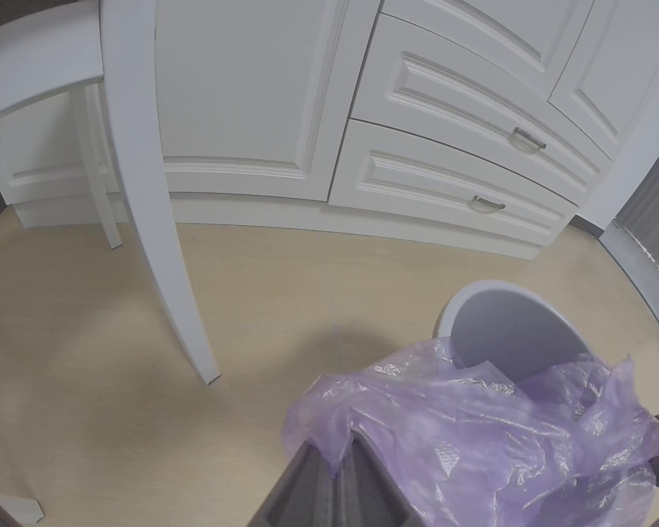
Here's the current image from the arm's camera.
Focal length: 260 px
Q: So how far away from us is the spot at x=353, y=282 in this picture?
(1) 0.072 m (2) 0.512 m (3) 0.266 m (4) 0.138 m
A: (2)
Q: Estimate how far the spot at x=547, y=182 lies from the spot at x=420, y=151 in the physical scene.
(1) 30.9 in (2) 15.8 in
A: (2)
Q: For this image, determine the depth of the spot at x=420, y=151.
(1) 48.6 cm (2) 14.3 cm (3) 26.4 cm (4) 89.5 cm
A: (1)
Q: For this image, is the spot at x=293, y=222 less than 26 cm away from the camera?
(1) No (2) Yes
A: (1)
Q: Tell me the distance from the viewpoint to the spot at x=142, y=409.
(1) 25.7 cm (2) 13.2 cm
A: (1)
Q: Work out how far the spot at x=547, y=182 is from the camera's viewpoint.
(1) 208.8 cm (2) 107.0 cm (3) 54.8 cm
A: (3)
